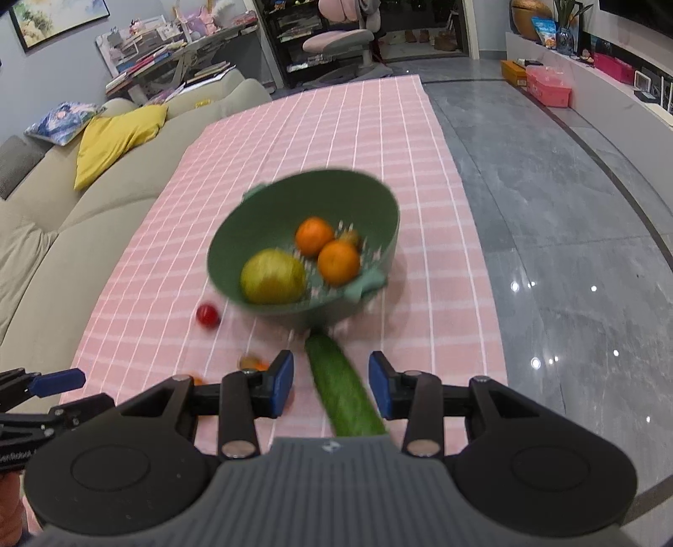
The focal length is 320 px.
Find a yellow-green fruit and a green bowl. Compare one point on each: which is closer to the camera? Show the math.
Yellow-green fruit: pixel (272, 276), depth ≈ 30.0 cm
Green bowl: pixel (268, 211), depth ≈ 36.8 cm
Compare the depths: 30.0 < 36.8
Answer: yellow-green fruit
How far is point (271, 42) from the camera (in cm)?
197.6
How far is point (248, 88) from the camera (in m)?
1.260
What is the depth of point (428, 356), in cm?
26.8
